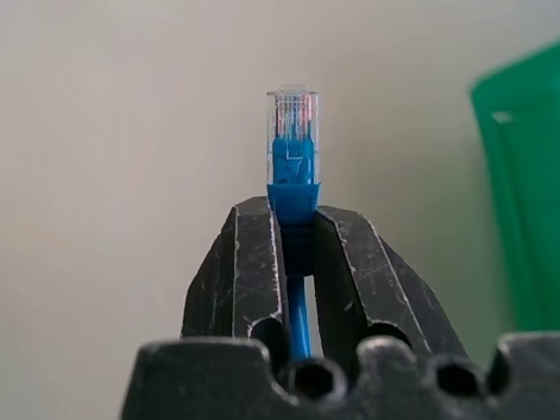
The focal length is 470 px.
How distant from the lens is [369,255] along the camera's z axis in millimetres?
77

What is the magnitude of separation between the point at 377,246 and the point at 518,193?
0.08 m

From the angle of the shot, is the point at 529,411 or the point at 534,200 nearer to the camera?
the point at 529,411

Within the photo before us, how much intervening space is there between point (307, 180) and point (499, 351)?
0.167 feet

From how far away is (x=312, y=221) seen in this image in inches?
3.97

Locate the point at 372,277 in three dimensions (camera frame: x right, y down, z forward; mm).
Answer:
(14, 10, 72)

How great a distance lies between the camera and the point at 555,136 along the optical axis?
133mm

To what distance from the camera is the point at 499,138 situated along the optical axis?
151 millimetres

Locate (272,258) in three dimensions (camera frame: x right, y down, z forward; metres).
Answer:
(-0.001, 0.007, 0.073)

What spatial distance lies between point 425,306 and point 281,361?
0.072 feet

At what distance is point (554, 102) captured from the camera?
0.443ft

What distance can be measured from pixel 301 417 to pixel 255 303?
1.7 centimetres

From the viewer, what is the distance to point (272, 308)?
0.06 metres

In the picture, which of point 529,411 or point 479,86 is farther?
point 479,86

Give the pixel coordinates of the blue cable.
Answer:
(293, 167)

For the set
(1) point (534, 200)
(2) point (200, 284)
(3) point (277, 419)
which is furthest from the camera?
(1) point (534, 200)

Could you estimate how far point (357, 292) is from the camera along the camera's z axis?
0.227 ft

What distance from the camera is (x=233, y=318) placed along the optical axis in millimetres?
63
